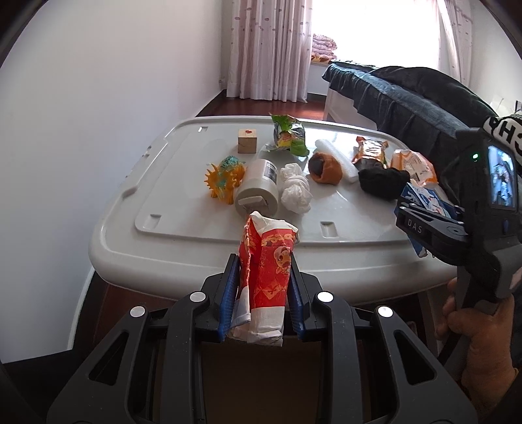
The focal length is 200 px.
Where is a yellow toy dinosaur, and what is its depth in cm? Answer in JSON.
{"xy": [225, 179], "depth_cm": 23.9}
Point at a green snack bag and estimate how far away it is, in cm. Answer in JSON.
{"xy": [289, 134], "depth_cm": 31.8}
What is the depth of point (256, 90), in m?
1.681
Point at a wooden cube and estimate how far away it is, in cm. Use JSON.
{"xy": [247, 140], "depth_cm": 33.9}
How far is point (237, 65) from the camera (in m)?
1.526
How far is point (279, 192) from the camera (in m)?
0.278
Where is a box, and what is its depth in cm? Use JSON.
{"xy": [424, 199], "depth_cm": 17.1}
